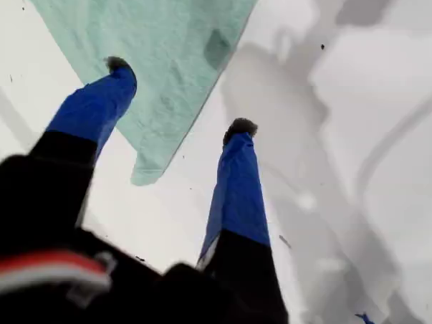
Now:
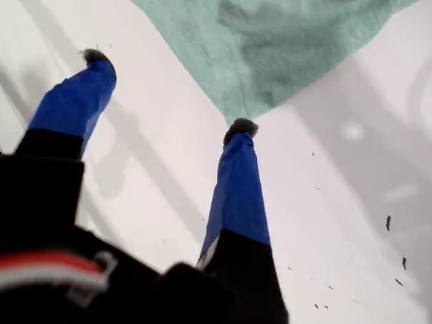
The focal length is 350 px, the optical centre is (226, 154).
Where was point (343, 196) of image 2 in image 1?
[206, 178]
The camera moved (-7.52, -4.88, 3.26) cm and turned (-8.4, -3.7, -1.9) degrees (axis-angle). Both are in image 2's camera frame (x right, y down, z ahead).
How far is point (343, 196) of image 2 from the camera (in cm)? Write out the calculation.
Same point in image 1: (206, 178)
Lens distortion: small
With the camera's turn undone = (206, 178) rotated by (8.4, 3.7, 1.9) degrees = (229, 126)
Disparity in x = 229 - 343 = -114 px
Pixels from centre = 229 - 226 = 3 px
Depth = (focal length * move right - pixels from centre * move ahead) / disparity = (350 * (-7.52) - 3 * 3.26) / (-114) = (-2632 - 9.78) / (-114) = -2641.78 / (-114) = 23.2 cm
